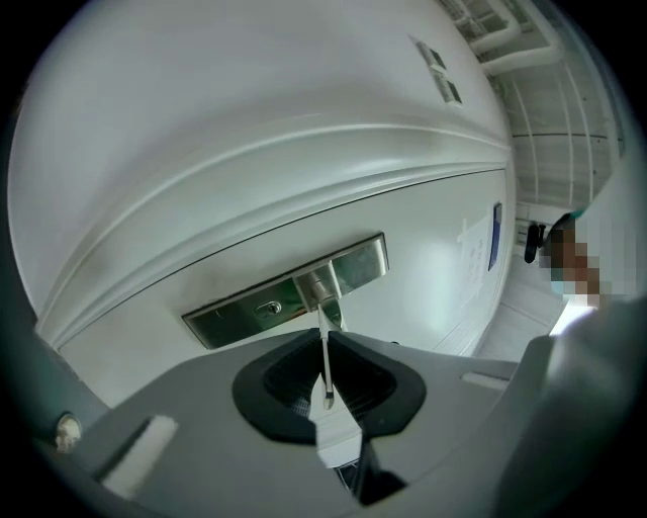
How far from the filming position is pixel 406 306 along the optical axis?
273 mm

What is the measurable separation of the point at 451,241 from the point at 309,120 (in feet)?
1.147

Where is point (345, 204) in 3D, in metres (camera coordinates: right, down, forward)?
(0.026, -0.062, 0.178)

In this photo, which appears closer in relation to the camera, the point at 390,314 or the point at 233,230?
the point at 233,230

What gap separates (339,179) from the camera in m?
0.160

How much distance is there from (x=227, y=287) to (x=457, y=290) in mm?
541

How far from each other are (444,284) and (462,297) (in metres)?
0.189

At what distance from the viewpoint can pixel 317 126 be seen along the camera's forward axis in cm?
13.2

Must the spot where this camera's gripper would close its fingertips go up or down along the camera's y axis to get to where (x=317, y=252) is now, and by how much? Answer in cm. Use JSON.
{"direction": "up", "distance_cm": 5.8}

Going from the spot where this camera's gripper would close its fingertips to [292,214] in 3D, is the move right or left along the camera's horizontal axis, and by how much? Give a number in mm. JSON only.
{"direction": "left", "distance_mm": 41}

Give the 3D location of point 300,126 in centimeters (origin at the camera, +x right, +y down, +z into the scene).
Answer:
(-2.3, -13.1, 12.7)

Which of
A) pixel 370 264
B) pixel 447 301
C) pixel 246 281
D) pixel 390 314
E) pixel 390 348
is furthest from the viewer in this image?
pixel 447 301

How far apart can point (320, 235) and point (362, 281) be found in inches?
3.63

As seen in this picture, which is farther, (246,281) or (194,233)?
(246,281)

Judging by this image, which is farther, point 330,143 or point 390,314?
point 390,314

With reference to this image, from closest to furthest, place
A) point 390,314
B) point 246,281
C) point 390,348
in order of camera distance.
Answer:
1. point 390,348
2. point 246,281
3. point 390,314

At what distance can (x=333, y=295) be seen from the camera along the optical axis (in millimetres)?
191

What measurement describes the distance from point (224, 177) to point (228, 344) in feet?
0.677

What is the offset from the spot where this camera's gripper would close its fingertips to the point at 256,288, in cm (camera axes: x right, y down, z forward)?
(-8.6, -1.5, 5.8)

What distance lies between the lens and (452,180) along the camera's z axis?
23.7 centimetres

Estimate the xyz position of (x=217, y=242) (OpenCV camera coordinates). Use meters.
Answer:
(-0.109, -0.014, 0.139)

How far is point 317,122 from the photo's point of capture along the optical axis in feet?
0.429

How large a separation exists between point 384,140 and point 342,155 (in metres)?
0.069

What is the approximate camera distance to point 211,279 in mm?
148

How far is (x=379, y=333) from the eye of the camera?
0.876 ft

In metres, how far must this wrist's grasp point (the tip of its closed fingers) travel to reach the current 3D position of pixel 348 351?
0.033

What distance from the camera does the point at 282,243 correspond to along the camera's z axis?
0.166 m
